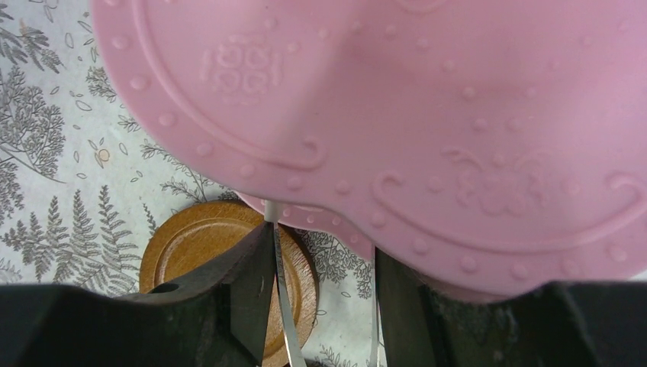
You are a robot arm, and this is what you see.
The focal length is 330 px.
Estimate how far from the lens the spot at x=246, y=289 is. Use centimetres. Just the number.
9.1

How far is the spot at x=32, y=76 from where the picture was taken in centimetres? Just the number.
20.2

what is distance of the spot at x=46, y=269 to the camera
Use centimetres. Just the number.
21.9

Guess how far the spot at x=102, y=109 is from the lens. Use centimetres. Just the number.
19.9

Along the viewing direction, how far away is the spot at x=303, y=348 in centimetres? Just the number.
20.2

distance the spot at x=46, y=269 and the spot at x=344, y=311
Use centimetres. Just the number.
20.1

The spot at x=184, y=167 — depth in centimetres? Just the number.
19.8

So is the spot at x=344, y=311 further from the camera than 8 cm, would you say? Yes or no?
yes

